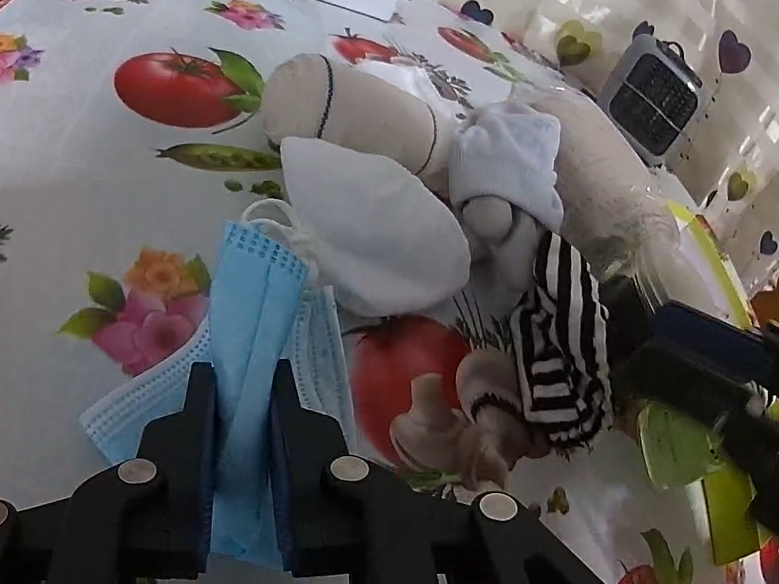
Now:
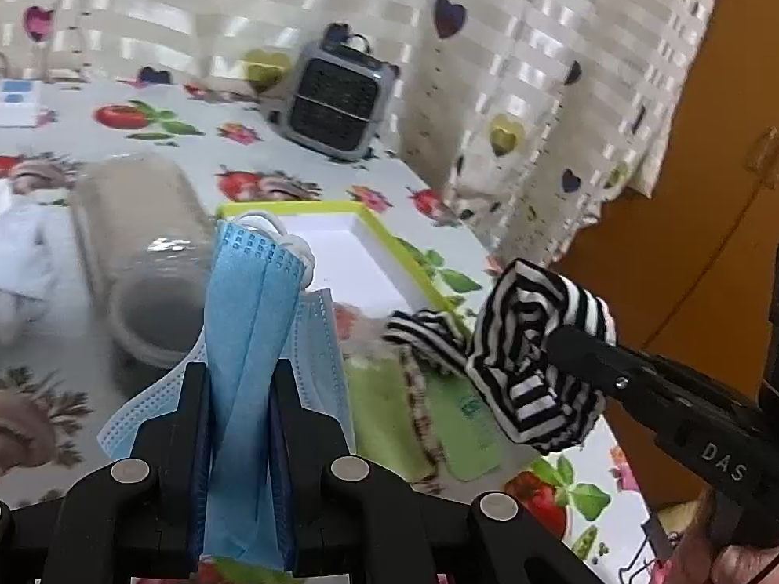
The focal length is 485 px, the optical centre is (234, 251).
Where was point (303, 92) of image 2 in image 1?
[632, 82]
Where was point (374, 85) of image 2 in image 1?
[694, 99]
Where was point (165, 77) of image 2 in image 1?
[487, 17]
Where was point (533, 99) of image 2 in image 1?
[769, 155]
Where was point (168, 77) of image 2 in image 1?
[490, 18]
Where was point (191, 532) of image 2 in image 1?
on the gripper
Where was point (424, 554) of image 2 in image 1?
on the gripper
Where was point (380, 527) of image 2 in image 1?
on the gripper
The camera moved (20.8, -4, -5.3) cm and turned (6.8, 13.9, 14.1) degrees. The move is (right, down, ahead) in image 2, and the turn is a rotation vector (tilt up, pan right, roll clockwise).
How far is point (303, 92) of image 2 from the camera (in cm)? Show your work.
In image 1: (632, 82)
Lens distortion: too large to triangulate
Depth by eye ≈ 55.4 cm
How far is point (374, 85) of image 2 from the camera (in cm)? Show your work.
In image 1: (694, 99)
Lens distortion: too large to triangulate
Depth by eye ≈ 52.4 cm
